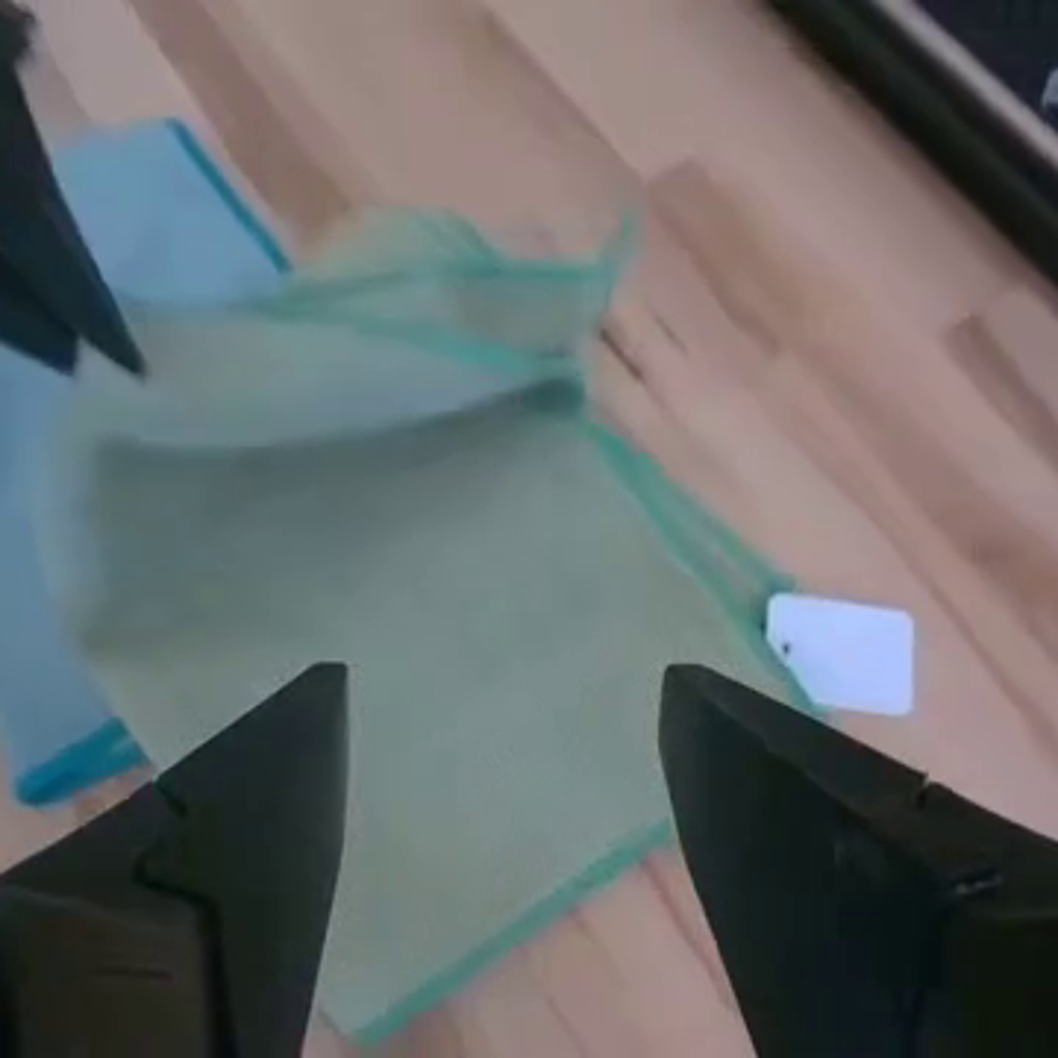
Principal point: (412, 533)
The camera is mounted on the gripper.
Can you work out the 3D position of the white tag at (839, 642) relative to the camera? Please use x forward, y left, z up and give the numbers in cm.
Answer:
[31.9, -14.3, -3.6]
